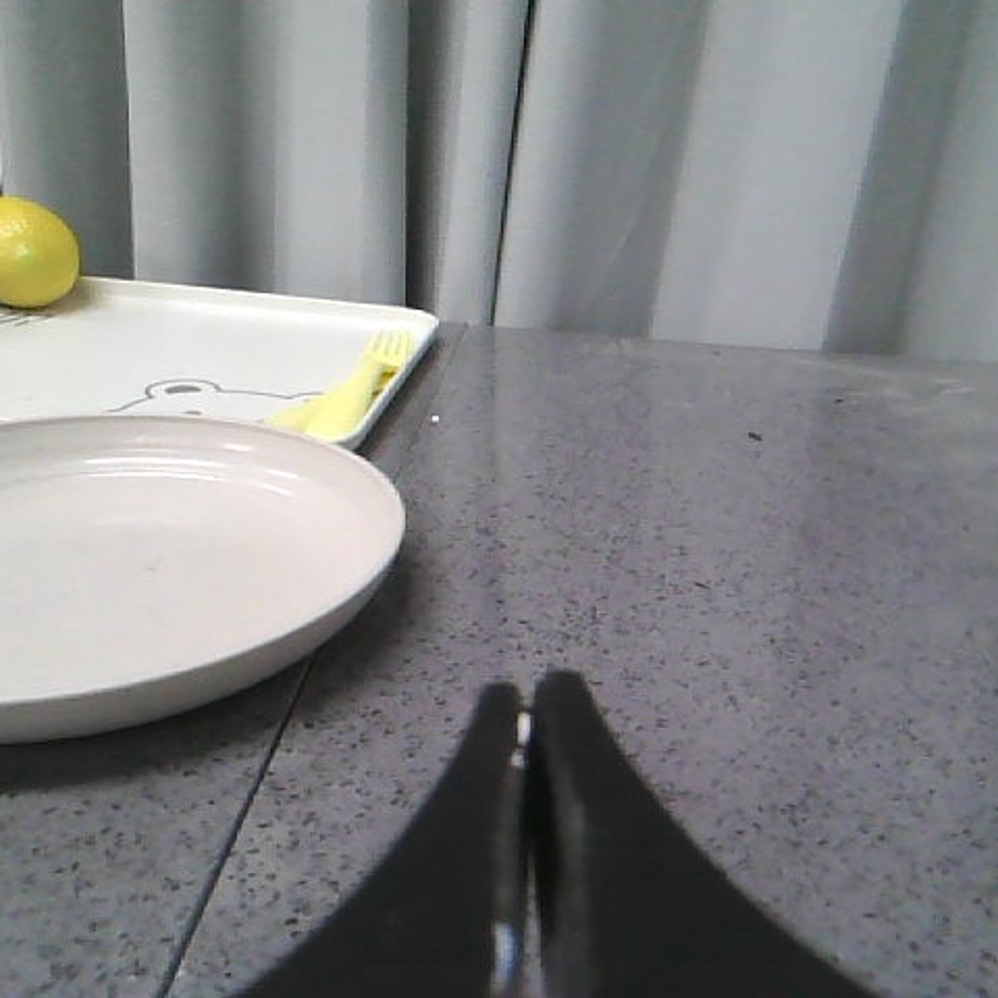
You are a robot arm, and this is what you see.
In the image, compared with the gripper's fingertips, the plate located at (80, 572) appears higher.
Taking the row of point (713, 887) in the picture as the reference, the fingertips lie above it.
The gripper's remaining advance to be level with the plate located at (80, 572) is 8.1 in.
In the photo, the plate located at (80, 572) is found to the left of the gripper.
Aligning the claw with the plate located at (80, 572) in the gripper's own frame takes 5.8 in left and 3.0 in down.
